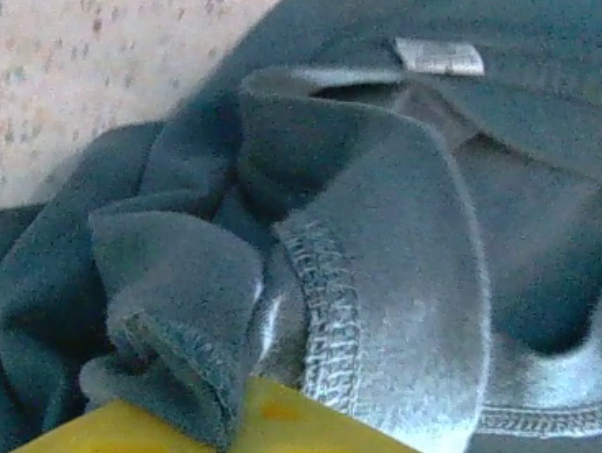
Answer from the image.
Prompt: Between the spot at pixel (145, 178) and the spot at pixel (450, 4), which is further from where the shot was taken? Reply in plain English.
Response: The spot at pixel (450, 4) is more distant.

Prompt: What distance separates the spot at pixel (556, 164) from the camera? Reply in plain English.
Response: Roughly 220 mm.

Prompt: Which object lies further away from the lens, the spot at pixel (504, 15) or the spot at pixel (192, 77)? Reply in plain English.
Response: the spot at pixel (504, 15)

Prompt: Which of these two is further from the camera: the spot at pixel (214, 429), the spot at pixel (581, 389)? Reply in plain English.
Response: the spot at pixel (581, 389)

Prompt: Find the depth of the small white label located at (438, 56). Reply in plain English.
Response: The camera is 206 mm from the small white label located at (438, 56).

